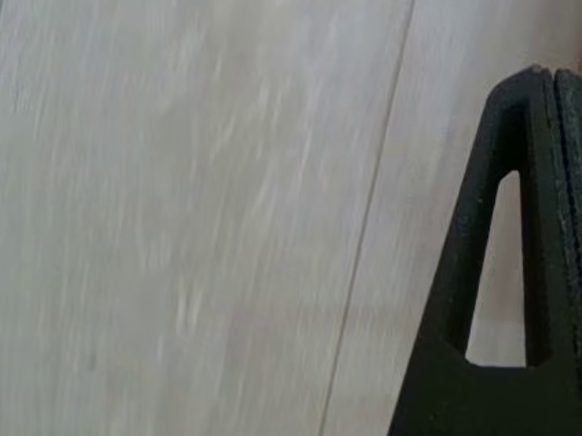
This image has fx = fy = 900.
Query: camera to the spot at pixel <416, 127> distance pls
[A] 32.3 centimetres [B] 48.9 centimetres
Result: [B]
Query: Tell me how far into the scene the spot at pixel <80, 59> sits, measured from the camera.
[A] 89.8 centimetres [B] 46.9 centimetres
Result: [B]
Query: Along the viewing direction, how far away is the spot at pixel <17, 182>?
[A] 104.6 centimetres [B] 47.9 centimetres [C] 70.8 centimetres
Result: [B]
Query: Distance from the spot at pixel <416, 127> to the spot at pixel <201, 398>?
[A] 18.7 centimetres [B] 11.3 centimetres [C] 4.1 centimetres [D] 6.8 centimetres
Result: [A]
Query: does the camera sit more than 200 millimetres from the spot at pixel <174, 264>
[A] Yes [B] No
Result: [A]
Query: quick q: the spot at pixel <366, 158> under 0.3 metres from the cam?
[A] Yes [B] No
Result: [B]
